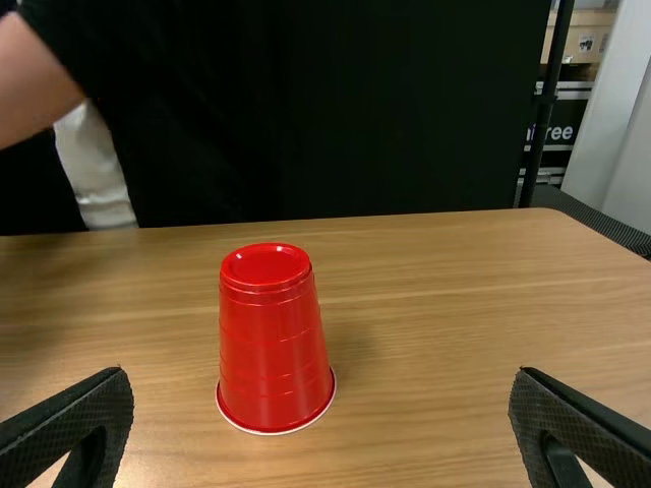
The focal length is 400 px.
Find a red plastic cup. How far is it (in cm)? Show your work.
Position in the image: (277, 386)
Edges: (276, 243), (276, 433)
Apparent span = 433 - 243 = 190 px
Real span ≈ 13.6 cm
Distance = focal length * real span / apparent span = 400 * 13.6 / 190 = 28.6 cm
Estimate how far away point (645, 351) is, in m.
0.347
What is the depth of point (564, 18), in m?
0.918
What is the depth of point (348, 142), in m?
0.813
